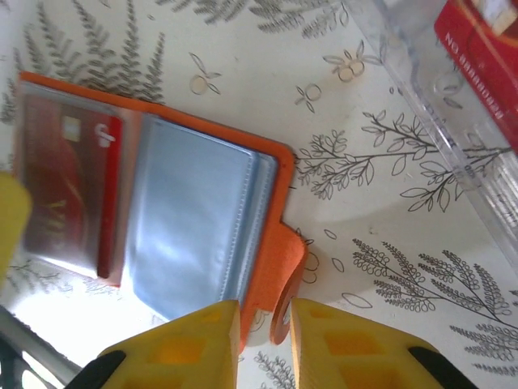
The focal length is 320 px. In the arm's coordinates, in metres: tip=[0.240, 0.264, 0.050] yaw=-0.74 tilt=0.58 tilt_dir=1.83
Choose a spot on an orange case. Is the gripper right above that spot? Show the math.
Orange case: at (276, 279)
Where the gripper would land: (310, 271)
Error right in the image ≈ -0.014 m
Error up in the image ≈ -0.005 m
Image right, in the arm's axes = (cos(yaw), sin(yaw)) = (cos(-0.74), sin(-0.74)) = (0.738, -0.674)
Image up, in the arm's axes = (-sin(yaw), cos(yaw)) = (0.674, 0.738)
Move = error right × image right + error up × image up = -0.014 × (0.738, -0.674) + (-0.005) × (0.674, 0.738) = (-0.014, 0.006) m
New position = tip + move = (0.240, 0.264) + (-0.014, 0.006) = (0.226, 0.270) m
Length of the move = √((-0.014)² + 0.006²) = 0.015 m
Lined up (within 0.02 m)? 0.015 < 0.02, so yes
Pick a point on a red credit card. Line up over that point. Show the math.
Red credit card: at (70, 156)
Where the gripper would land: (310, 271)
Error right in the image ≈ -0.115 m
Error up in the image ≈ 0.048 m
Image right, in the arm's axes = (cos(yaw), sin(yaw)) = (cos(-0.74), sin(-0.74)) = (0.738, -0.674)
Image up, in the arm's axes = (-sin(yaw), cos(yaw)) = (0.674, 0.738)
Move = error right × image right + error up × image up = -0.115 × (0.738, -0.674) + 0.048 × (0.674, 0.738) = (-0.053, 0.113) m
New position = tip + move = (0.240, 0.264) + (-0.053, 0.113) = (0.187, 0.377) m
Length of the move = √((-0.053)² + 0.113²) = 0.125 m
Lined up before moving (within 0.02 m)? 0.125 ≥ 0.02, so no
